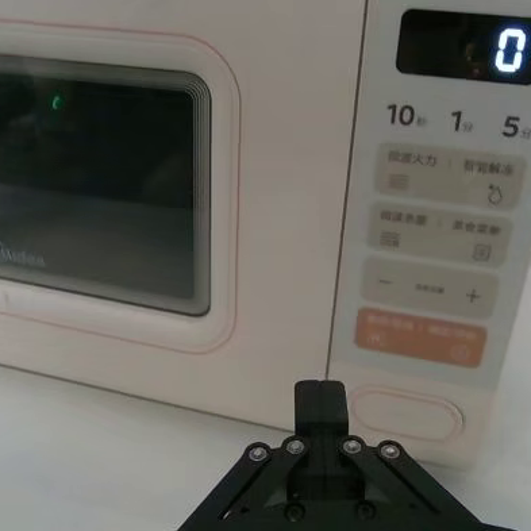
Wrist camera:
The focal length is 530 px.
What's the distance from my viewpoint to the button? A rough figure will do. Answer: 26 cm
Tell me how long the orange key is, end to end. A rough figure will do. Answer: 6 cm
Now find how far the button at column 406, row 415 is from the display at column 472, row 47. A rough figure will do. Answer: 18 cm
